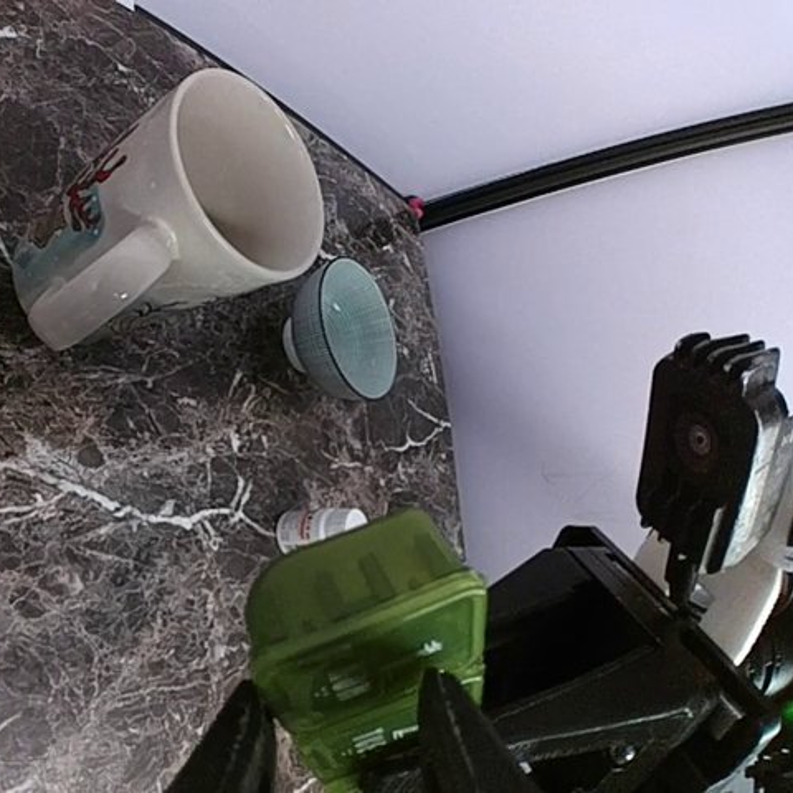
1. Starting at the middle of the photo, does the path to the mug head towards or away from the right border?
away from
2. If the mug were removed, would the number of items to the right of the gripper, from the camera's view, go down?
no
